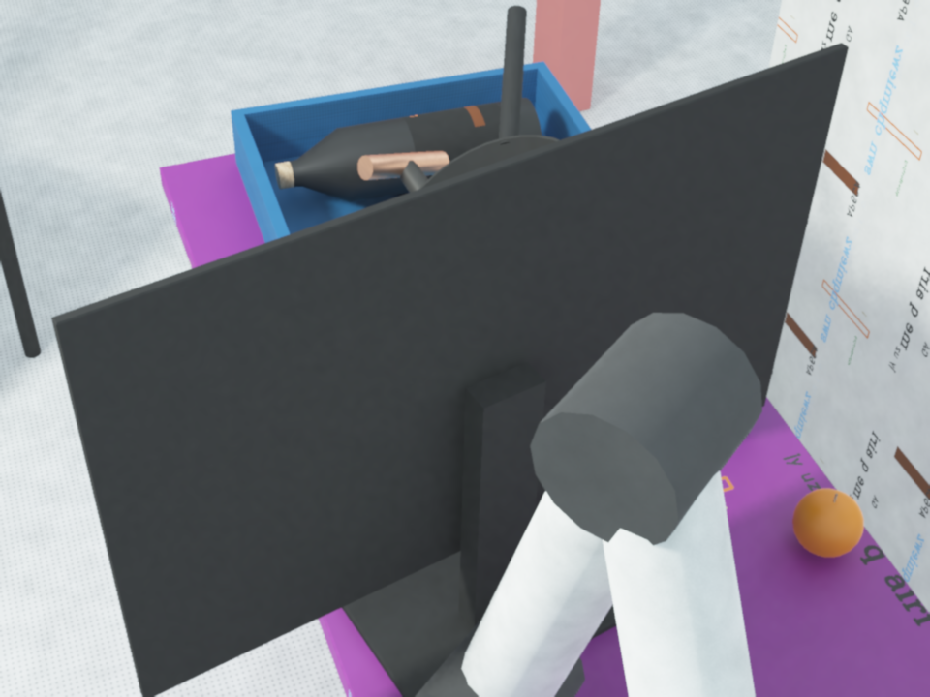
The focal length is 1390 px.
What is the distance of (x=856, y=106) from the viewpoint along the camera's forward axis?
70.33 inches

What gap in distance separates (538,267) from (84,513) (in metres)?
1.341

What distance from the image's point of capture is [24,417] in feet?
7.481

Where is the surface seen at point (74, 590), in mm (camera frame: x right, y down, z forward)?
(-568, 351, 2026)

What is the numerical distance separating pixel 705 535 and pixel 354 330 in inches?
11.57

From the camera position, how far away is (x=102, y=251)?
260.3 cm

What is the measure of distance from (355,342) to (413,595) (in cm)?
36.3

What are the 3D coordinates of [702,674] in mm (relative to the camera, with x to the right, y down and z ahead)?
(128, 176, 751)

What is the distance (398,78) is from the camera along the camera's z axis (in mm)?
3070

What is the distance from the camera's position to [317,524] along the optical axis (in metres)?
1.030

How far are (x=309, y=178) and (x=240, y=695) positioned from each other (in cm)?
74.3

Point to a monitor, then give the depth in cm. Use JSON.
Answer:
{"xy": [418, 374], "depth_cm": 99.0}

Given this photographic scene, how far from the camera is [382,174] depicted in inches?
59.64

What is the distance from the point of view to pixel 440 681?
994 millimetres

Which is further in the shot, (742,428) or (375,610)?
(375,610)

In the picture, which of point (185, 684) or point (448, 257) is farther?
point (185, 684)

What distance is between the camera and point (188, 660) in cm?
104.3

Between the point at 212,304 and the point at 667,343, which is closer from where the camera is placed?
the point at 667,343
